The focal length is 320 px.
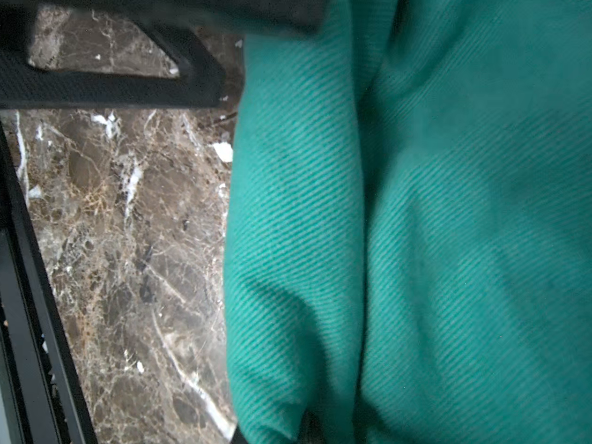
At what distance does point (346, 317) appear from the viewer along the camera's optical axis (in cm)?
8.6

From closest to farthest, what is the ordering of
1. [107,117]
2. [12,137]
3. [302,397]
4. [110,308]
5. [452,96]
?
[302,397] < [452,96] < [110,308] < [107,117] < [12,137]

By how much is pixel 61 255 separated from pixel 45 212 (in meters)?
0.04

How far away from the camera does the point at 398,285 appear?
0.310ft

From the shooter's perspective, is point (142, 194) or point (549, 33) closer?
point (549, 33)

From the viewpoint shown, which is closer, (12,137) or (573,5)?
(573,5)

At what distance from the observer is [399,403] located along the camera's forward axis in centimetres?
9.1

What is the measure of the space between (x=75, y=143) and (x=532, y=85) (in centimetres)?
23.5

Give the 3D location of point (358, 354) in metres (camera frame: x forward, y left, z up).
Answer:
(0.092, -0.018, -0.036)

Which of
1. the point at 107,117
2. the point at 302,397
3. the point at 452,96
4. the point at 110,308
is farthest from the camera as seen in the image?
the point at 107,117

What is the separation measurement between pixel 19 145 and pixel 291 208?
257 millimetres

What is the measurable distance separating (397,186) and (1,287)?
0.25 meters

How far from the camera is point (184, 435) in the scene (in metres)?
0.13

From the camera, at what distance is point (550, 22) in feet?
0.32

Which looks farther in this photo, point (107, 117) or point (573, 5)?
point (107, 117)

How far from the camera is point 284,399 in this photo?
0.08 m

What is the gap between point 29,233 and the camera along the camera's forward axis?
19.4 centimetres

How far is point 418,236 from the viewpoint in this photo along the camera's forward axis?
0.314 ft

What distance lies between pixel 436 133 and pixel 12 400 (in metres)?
0.25

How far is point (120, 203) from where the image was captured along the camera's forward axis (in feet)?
0.57

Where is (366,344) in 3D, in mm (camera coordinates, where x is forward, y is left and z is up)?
(95, -21, -35)

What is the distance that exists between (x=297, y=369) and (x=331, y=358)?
0.01 metres

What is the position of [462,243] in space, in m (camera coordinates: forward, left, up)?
(0.092, -0.046, -0.006)
